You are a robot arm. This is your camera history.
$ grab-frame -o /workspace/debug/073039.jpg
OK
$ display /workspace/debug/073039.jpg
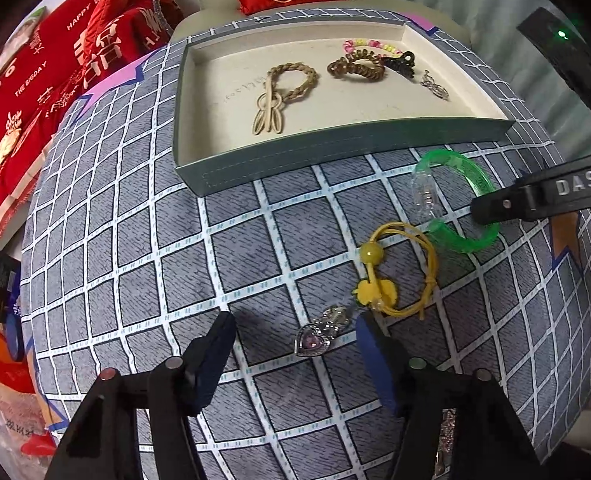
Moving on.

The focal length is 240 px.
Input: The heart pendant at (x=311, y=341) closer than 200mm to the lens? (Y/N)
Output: Y
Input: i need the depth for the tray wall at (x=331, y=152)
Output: 143mm
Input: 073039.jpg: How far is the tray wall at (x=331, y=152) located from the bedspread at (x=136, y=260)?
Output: 146mm
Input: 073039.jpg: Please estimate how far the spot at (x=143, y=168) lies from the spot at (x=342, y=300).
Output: 180mm
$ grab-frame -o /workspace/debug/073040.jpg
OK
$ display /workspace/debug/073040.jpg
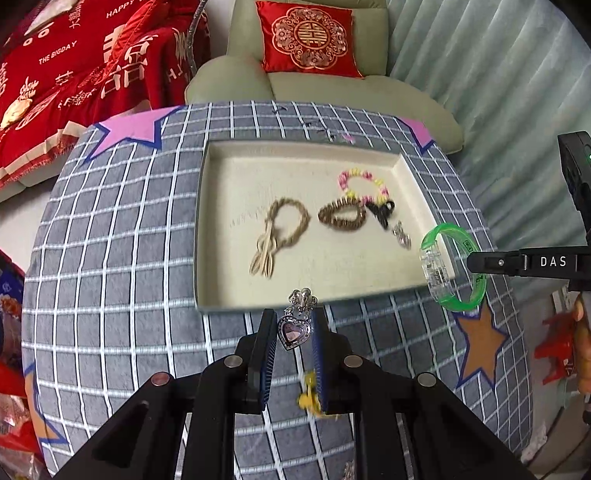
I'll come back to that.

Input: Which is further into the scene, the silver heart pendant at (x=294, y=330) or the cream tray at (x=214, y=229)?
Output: The cream tray
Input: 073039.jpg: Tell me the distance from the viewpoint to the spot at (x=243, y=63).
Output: 202mm
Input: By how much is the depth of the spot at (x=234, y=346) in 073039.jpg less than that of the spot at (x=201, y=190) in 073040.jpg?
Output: 120mm
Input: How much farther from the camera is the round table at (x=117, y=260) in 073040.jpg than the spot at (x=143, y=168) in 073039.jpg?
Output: 43mm
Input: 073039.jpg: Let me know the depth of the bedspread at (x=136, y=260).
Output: 136mm
